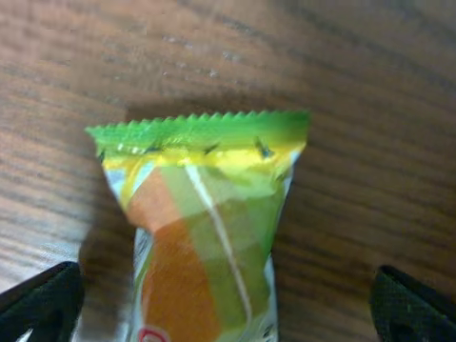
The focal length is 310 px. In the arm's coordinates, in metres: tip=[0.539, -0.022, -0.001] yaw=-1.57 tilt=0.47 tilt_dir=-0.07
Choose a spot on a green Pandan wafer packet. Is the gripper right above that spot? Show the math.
Green Pandan wafer packet: pixel (198, 169)
Spot straight below the gripper: (222, 280)
Gap right in the image ~ -0.006 m
Gap up in the image ~ 0.034 m
Image right, in the arm's axes = (cos(yaw), sin(yaw)) = (cos(-1.57), sin(-1.57)) = (0.001, -1.000)
Image up, in the arm's axes = (-sin(yaw), cos(yaw)) = (1.000, 0.001)
Move = gap right * image right + gap up * image up = -0.006 * (0.001, -1.000) + 0.034 * (1.000, 0.001) = (0.034, 0.006) m
New position = tip + move = (0.539, -0.022) + (0.034, 0.006) = (0.573, -0.016) m
Length of the move = sqrt(0.034**2 + 0.006**2) = 0.035 m
Lined up (within 0.02 m)? 0.035 >= 0.02, so no
